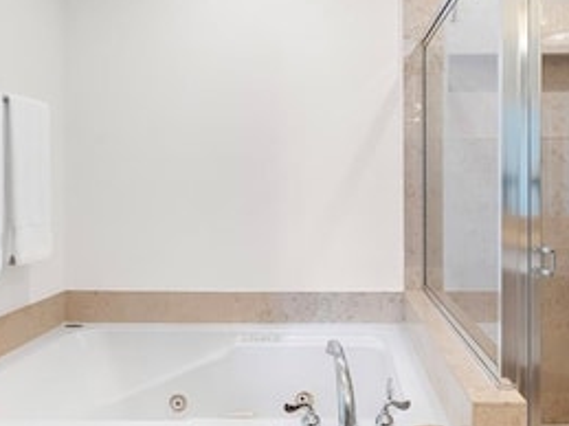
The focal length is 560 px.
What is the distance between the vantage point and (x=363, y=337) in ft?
7.65

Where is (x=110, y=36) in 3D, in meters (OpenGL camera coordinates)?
(-0.75, 0.79, -2.55)

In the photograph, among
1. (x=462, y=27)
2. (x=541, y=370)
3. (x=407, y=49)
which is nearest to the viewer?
(x=541, y=370)

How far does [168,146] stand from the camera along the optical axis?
8.36ft

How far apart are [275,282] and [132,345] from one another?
0.66 meters

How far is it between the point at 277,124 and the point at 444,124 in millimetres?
749

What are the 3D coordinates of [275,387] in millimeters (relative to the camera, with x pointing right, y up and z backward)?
(-19, -710, -2348)

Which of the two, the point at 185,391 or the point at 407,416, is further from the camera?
the point at 185,391

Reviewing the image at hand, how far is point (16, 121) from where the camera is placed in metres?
2.05

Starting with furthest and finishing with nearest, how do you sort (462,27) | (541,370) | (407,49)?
(407,49) → (462,27) → (541,370)

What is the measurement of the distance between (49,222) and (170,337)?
2.25 feet

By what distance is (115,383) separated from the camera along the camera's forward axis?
2462 millimetres

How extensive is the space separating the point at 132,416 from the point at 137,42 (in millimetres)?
1592

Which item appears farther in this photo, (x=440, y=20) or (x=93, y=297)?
(x=93, y=297)

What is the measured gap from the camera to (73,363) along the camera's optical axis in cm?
240

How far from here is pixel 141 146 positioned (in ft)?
8.41

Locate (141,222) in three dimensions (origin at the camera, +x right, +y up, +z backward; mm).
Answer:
(-616, -36, -2578)

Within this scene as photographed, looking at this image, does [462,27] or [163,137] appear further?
[163,137]

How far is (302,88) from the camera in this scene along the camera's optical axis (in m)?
2.45

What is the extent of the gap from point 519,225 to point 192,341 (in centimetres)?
156

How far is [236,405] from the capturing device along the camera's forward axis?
93.5 inches

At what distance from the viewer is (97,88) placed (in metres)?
2.57

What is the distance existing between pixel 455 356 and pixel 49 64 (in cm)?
200
